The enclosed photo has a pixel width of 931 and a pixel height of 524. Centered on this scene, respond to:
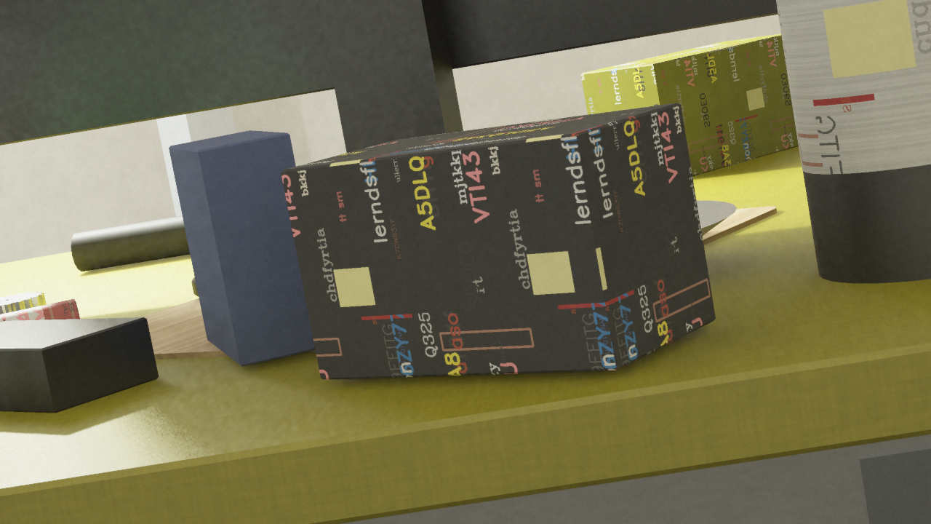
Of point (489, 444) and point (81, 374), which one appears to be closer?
point (489, 444)

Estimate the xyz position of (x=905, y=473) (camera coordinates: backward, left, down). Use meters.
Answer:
(-2.653, -0.627, 0.301)

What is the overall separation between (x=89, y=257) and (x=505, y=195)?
625mm

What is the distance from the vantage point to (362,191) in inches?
24.63

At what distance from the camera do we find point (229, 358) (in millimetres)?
752

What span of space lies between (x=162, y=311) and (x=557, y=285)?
371mm

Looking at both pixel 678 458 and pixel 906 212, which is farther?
pixel 906 212

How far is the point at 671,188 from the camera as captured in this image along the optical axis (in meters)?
0.615

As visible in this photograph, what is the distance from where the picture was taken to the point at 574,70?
16.881 ft

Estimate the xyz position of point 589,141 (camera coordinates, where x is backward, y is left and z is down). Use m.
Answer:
(-0.577, -0.038, -0.037)

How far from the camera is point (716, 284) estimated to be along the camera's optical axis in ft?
2.360

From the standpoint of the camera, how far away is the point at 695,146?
1101 millimetres

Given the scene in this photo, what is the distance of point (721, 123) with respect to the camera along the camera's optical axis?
1116 mm

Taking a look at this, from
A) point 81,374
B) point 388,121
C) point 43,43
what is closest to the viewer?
point 81,374

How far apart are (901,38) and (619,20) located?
0.285 m

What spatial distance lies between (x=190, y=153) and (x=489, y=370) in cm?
17.5

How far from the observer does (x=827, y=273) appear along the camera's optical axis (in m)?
0.684
